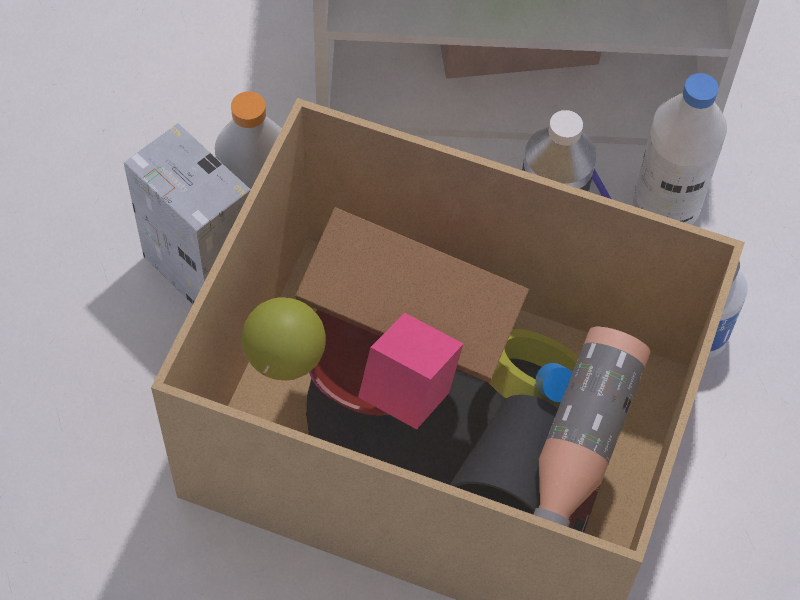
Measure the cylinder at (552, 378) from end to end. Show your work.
Actual size ≈ 2.9 cm
Edges: (545, 395), (558, 364)
Size in the image = √((558 − 545)² + (395 − 364)²) = 34 px
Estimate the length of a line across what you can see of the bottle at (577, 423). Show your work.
Actual size ≈ 5.3 cm
Edges: (556, 415), (617, 438)
Size in the image = √((617 − 556)² + (438 − 415)²) = 65 px
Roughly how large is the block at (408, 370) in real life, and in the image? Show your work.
Actual size ≈ 7.8 cm
Edges: (387, 412), (432, 327)
Size in the image = √((432 − 387)² + (412 − 327)²) = 96 px
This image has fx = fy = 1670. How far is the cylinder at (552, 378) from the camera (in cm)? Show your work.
Depth = focal length × actual size ÷ size in the image = 1670 × 2.9 ÷ 34 = 142.4 cm
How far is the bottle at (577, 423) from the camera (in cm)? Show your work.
Depth = focal length × actual size ÷ size in the image = 1670 × 5.3 ÷ 65 = 136.2 cm
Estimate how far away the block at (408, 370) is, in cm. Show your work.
Depth = focal length × actual size ÷ size in the image = 1670 × 7.8 ÷ 96 = 135.7 cm
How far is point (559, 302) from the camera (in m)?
1.55
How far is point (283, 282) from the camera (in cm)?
158.7
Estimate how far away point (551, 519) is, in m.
1.34
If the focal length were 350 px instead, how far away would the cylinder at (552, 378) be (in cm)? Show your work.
Depth = focal length × actual size ÷ size in the image = 350 × 2.9 ÷ 34 = 29.9 cm
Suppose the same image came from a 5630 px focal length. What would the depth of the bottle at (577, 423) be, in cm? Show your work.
Depth = focal length × actual size ÷ size in the image = 5630 × 5.3 ÷ 65 = 459.1 cm
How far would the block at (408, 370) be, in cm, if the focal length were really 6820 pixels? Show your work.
Depth = focal length × actual size ÷ size in the image = 6820 × 7.8 ÷ 96 = 554.1 cm
